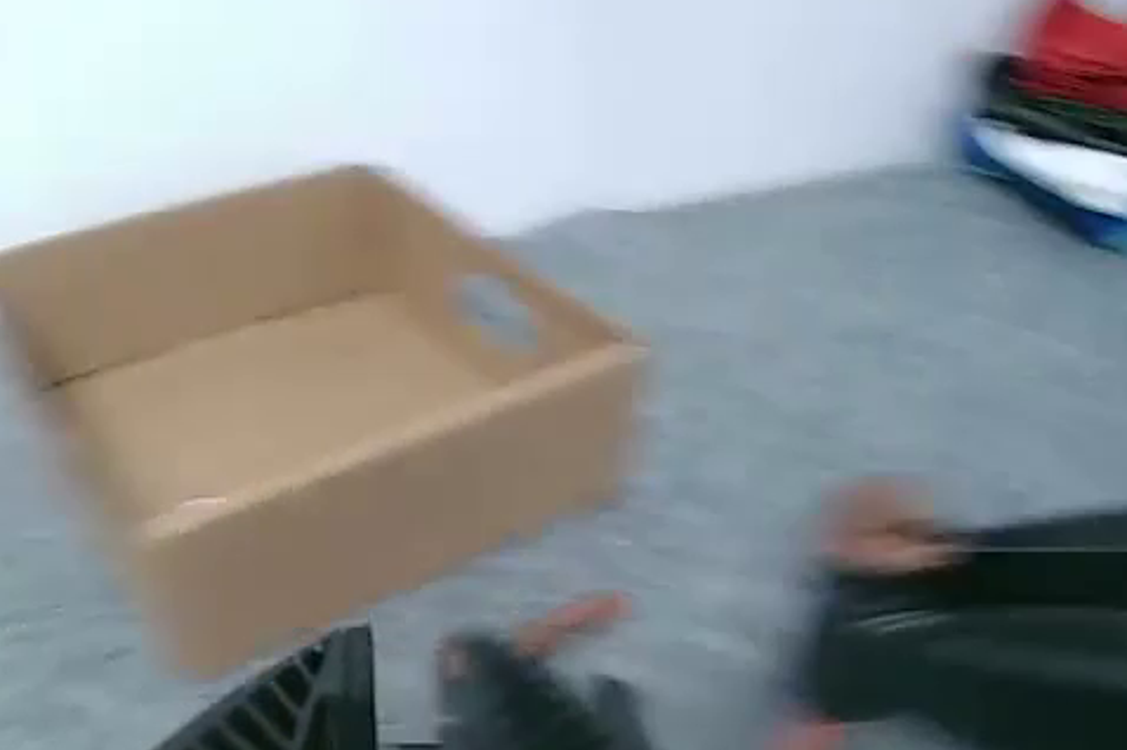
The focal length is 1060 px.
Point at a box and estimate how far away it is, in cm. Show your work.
Position in the image: (310, 395)
Edges: (80, 479), (530, 271)
Apparent size = sqrt((530 - 80)^2 + (479 - 271)^2) = 496 px
Real size ≈ 19.6 cm
Distance from the camera = focal length * real size / apparent size = 1060 * 19.6 / 496 = 41.9 cm
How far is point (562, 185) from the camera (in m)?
0.591
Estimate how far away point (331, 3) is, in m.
0.484
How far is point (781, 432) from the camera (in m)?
0.454
